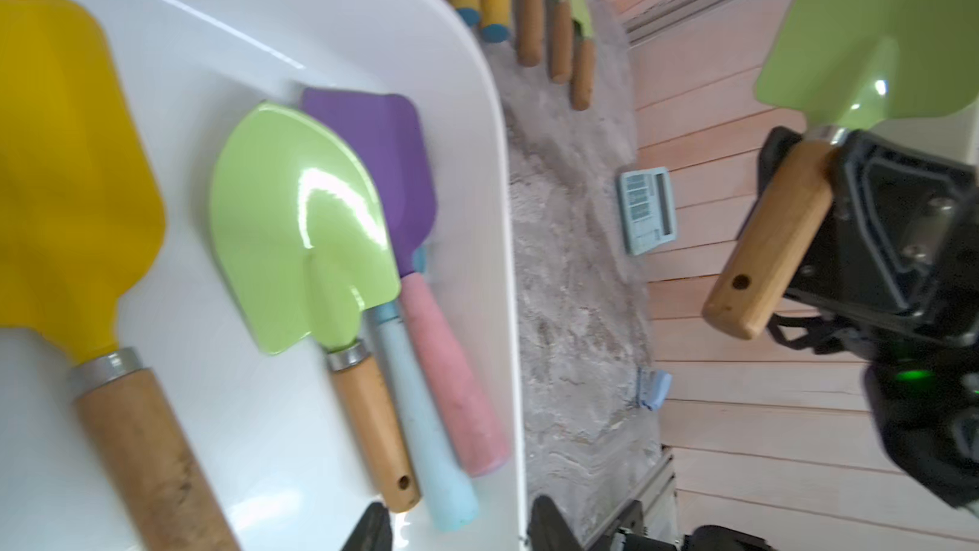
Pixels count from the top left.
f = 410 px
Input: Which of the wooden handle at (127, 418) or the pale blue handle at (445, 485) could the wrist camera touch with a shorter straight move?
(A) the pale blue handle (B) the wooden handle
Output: B
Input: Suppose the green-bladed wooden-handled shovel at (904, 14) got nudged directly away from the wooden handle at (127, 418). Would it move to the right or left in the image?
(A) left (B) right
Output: B
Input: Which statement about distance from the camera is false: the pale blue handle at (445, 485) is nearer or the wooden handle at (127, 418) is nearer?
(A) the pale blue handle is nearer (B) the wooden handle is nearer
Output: A
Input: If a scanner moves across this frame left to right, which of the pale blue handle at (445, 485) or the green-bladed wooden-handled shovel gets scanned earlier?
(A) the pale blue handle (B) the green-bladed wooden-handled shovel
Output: A
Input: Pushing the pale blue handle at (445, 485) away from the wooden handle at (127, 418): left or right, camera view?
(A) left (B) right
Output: B
